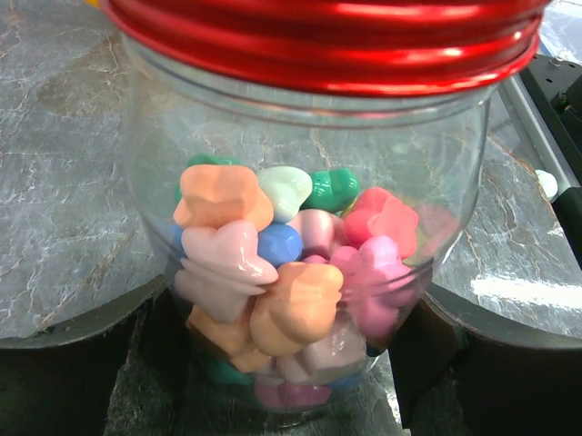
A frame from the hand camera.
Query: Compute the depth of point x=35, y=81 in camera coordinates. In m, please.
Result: Depth: 0.206 m.
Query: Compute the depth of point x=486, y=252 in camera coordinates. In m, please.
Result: Depth: 0.192 m.
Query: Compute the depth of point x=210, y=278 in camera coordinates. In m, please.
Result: Depth: 0.079 m.
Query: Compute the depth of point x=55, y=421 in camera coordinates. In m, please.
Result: Depth: 0.061 m.
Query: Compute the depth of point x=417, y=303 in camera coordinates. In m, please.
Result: Depth: 0.103 m.
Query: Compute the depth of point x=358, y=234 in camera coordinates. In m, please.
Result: Depth: 0.088 m.
